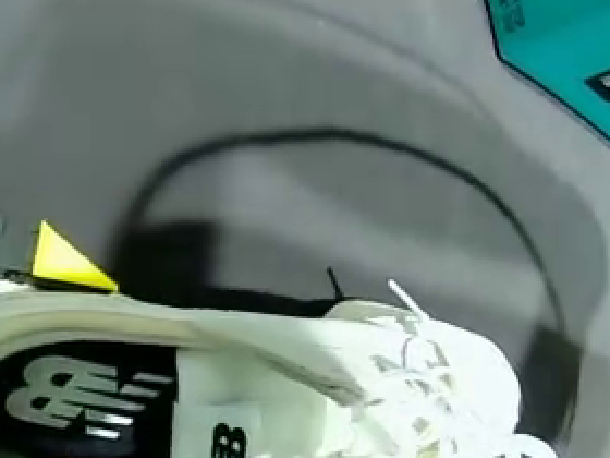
1. Using depth, how far is point x=519, y=92 from point x=519, y=291?
(A) 4.9 cm
(B) 7.4 cm
(C) 17.4 cm
(D) 11.4 cm
C
2. Which is at a greater distance from the camera, point x=153, y=155 or point x=513, y=90?
(A) point x=153, y=155
(B) point x=513, y=90
B
3. Do you think point x=519, y=291 or point x=166, y=262 is closer to the camera?
(A) point x=519, y=291
(B) point x=166, y=262
B
4. Find the distance between point x=147, y=94 and point x=210, y=291.
(A) 10.4 cm
(B) 16.4 cm
A
5. From this vantage point, how far off is point x=210, y=291?
(A) 31.9 cm
(B) 46.9 cm
(C) 21.6 cm
(D) 14.7 cm
C
6. distance from camera to point x=147, y=94?
(A) 13.2 cm
(B) 21.7 cm
B
7. Is distance camera to point x=519, y=92 smaller than 80 cm?
(A) Yes
(B) No
A
8. Can you estimate how far point x=153, y=155 is from point x=166, y=262?
(A) 1.1 cm
(B) 2.4 cm
(C) 5.3 cm
(D) 0.5 cm
C
